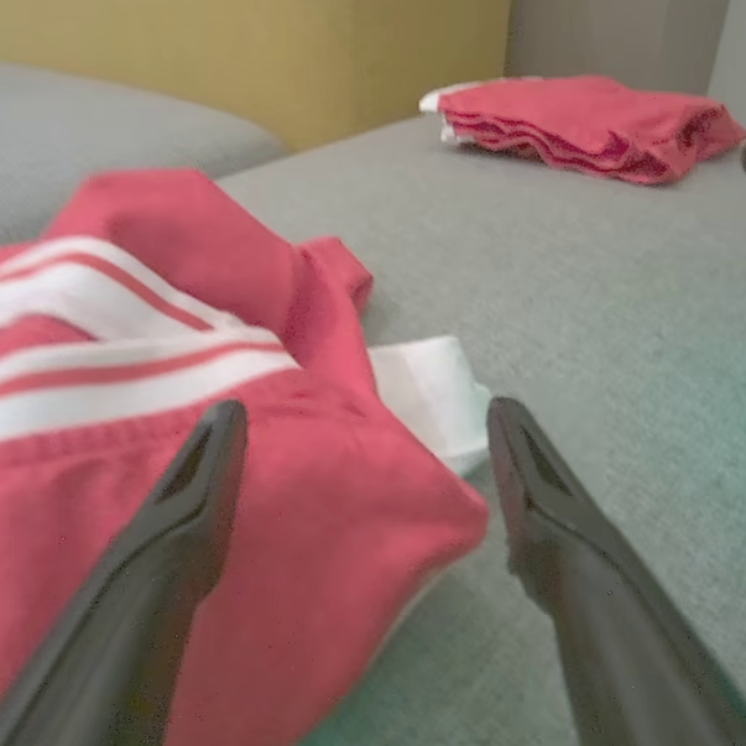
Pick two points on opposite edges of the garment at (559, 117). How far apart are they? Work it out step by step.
True span ≈ 19.5 cm
Opposite edges: (432, 92), (725, 151)
Span in pixels = sqrt((725 - 432)^2 + (151 - 92)^2) = 299 px
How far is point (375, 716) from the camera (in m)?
0.123
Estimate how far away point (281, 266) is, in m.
0.142
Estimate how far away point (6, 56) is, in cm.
115.3
